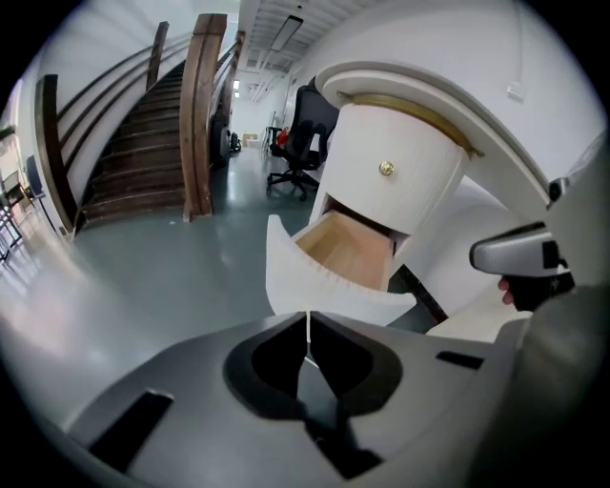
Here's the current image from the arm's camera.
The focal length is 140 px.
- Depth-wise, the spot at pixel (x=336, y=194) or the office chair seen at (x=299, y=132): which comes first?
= spot at pixel (x=336, y=194)
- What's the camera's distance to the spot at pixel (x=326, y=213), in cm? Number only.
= 42.3
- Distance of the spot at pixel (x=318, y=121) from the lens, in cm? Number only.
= 103.9
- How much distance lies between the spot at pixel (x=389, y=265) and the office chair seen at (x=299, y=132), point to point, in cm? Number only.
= 129.7
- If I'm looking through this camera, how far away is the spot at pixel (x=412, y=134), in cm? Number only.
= 18.6
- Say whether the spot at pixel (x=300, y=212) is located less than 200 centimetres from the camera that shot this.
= Yes
